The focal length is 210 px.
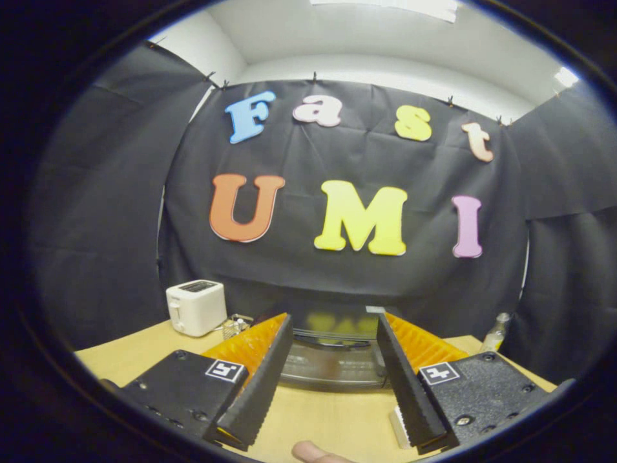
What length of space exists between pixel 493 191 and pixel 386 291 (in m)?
0.749

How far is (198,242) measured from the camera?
798 millimetres

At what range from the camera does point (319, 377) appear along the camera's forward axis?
0.354m

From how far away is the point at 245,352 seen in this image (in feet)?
0.296

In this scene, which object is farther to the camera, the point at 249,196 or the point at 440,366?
the point at 249,196

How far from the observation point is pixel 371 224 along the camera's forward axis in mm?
759

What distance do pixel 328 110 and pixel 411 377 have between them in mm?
1076

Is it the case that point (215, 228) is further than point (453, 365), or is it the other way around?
point (215, 228)

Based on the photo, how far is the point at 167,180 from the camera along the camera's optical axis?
82.1 centimetres

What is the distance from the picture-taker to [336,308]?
0.484 meters

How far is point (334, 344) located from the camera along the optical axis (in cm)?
30.0

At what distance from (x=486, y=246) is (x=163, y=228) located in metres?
1.487

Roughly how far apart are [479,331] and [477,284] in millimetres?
288

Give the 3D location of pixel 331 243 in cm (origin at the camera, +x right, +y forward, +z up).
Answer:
(8.2, 76.1, -5.0)

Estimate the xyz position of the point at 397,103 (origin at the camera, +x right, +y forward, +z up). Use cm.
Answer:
(42.8, 81.8, 78.2)

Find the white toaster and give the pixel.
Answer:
[196,307]

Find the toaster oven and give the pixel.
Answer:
(334, 351)

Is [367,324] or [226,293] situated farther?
[226,293]

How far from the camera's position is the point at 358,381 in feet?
1.082

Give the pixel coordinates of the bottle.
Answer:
(495, 335)
